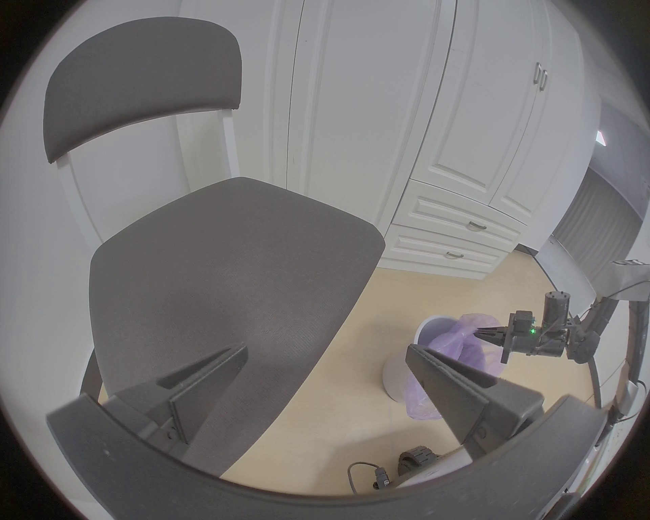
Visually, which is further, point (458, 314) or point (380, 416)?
point (458, 314)

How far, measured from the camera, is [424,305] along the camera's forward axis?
711 millimetres

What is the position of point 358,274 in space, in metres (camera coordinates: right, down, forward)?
(0.039, 0.016, 0.203)

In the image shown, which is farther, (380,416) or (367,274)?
(380,416)

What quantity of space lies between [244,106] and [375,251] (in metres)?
0.54

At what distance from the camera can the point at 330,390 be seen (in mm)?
448

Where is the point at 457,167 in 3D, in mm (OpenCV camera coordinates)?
(448, -314, 461)

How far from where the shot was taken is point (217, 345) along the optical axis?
0.370 feet

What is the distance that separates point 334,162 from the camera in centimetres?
50.0

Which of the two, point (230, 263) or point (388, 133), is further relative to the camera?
point (388, 133)

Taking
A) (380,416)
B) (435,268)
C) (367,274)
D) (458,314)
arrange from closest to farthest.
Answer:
(367,274)
(380,416)
(458,314)
(435,268)

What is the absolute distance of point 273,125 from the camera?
42.1 cm

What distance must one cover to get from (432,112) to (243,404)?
0.69 m

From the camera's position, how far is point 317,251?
21.2 cm

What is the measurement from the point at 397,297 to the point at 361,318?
0.21m

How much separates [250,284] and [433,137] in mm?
614

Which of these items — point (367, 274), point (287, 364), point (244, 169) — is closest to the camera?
point (287, 364)

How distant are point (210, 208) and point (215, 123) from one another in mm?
405

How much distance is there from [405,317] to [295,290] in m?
0.64

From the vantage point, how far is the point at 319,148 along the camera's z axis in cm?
47.0

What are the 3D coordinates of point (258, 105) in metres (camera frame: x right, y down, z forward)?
(-0.189, -0.439, 0.375)

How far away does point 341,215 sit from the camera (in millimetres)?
283

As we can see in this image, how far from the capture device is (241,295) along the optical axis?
0.499ft
